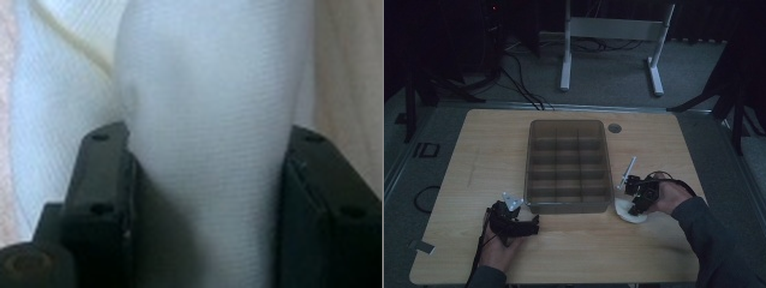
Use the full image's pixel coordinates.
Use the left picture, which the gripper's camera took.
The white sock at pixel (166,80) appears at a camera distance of 88 millimetres.
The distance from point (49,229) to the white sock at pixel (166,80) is 27 millimetres.
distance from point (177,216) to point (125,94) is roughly 21 millimetres
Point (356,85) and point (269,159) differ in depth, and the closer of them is point (269,159).
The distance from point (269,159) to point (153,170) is 18 millimetres.
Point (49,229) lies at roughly 81 millimetres from the camera.
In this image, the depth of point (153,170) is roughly 91 millimetres.
